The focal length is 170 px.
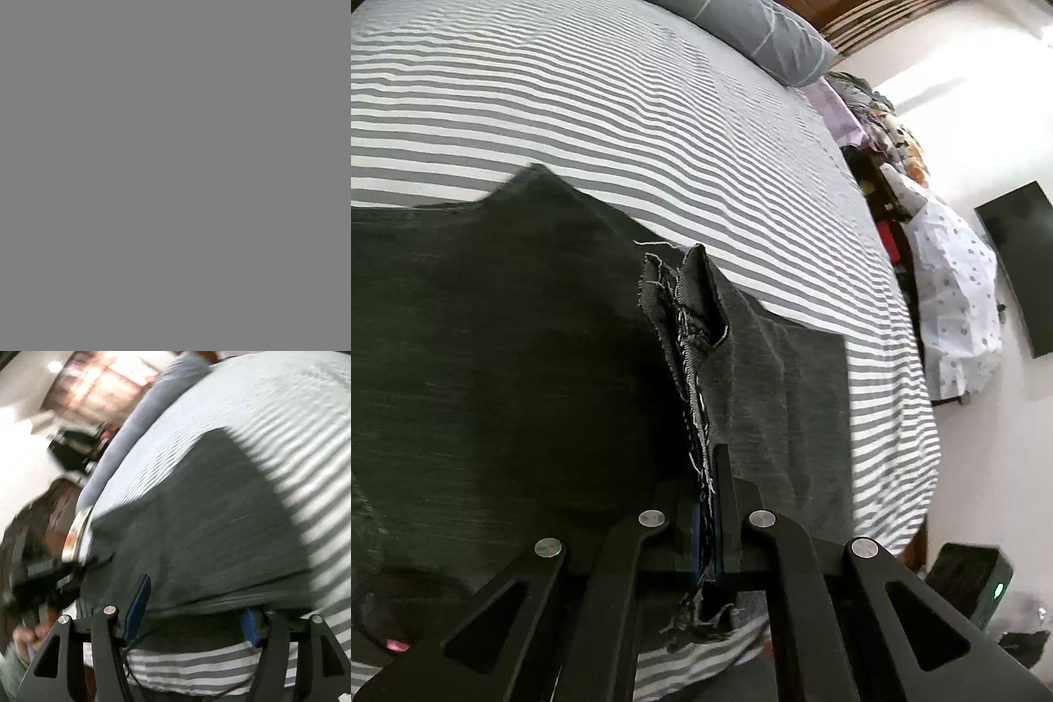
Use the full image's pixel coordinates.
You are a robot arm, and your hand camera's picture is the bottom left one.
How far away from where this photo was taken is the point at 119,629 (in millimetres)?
64

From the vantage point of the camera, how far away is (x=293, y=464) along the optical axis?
0.370ft

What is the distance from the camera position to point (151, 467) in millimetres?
405

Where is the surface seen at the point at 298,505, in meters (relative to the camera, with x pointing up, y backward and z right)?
(0.017, -0.100, 0.092)

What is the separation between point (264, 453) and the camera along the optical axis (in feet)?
0.473

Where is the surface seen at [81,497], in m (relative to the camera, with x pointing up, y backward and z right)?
(0.252, -1.227, -0.792)

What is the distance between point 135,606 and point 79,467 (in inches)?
101.84

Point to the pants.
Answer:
(203,526)

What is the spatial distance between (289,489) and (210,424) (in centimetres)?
22.9

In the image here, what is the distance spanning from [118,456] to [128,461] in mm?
307

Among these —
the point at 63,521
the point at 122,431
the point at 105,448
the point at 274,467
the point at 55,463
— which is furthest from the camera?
the point at 105,448

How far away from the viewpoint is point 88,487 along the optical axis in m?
1.162

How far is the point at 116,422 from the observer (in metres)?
2.789

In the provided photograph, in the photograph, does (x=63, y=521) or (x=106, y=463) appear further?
(x=63, y=521)

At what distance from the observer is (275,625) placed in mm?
56

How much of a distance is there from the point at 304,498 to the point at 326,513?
2.2 centimetres

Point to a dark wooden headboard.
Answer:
[28,518]

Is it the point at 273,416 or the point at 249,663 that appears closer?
the point at 249,663

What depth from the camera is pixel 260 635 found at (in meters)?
0.055
